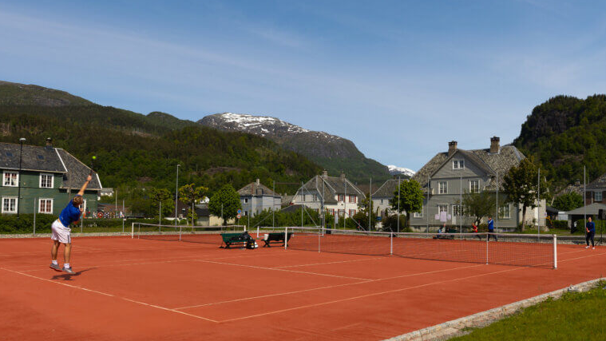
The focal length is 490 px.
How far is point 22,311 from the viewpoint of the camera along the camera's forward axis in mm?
10073

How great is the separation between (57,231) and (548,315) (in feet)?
42.4

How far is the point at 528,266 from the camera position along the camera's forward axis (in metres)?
18.9

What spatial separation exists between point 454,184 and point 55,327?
52.0 meters

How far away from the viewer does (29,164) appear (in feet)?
181

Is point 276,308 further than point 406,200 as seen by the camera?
No

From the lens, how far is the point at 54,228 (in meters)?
14.5

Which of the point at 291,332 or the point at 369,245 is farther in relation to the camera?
the point at 369,245

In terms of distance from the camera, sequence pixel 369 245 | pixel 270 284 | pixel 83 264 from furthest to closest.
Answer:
pixel 369 245
pixel 83 264
pixel 270 284

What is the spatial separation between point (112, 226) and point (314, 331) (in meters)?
48.8

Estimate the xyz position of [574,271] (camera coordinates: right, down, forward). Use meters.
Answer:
(9.70, 3.62, 16.65)

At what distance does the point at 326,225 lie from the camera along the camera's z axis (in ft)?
187

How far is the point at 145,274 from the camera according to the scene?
54.3 feet

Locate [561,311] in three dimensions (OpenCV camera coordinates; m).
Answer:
(4.57, 2.48, 8.22)

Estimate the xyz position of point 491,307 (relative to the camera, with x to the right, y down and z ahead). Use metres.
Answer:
(3.99, 2.91, 9.98)

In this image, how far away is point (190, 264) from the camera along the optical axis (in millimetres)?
20168

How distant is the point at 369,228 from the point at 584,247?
24011 millimetres

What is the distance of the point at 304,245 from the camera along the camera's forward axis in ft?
108

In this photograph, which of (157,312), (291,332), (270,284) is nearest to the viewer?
(291,332)

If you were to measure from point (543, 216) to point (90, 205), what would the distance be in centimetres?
5319

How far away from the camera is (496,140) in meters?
58.0

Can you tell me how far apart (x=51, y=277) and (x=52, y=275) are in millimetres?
679

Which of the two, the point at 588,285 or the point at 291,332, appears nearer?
the point at 291,332
